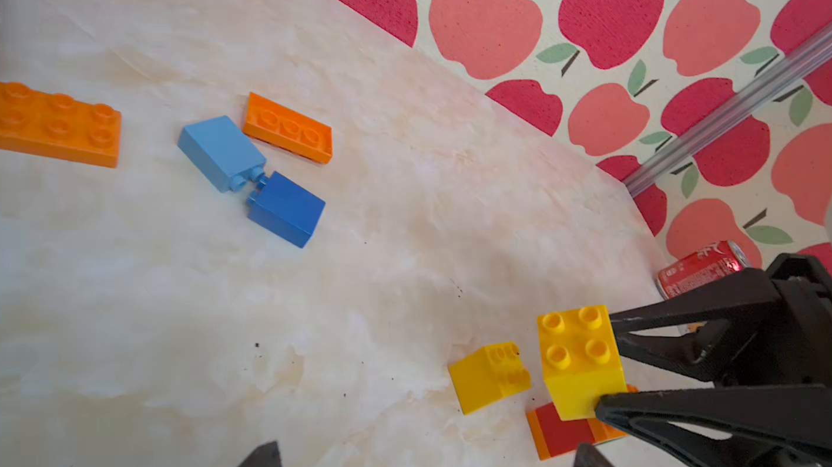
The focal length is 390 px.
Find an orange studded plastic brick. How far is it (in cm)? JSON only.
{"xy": [1, 115], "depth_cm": 18.0}
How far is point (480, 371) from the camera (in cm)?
26.0
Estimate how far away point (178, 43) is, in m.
0.29
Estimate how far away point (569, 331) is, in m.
0.17
